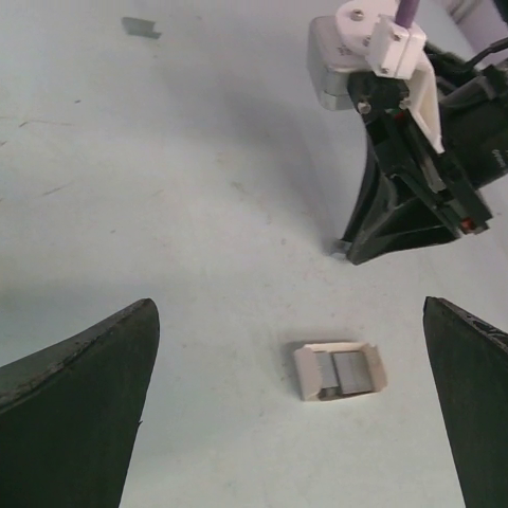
The range from the camera to the small box at [341, 370] is 29 centimetres.
The span of the small box at [341, 370] from edge to edge is 3 centimetres.
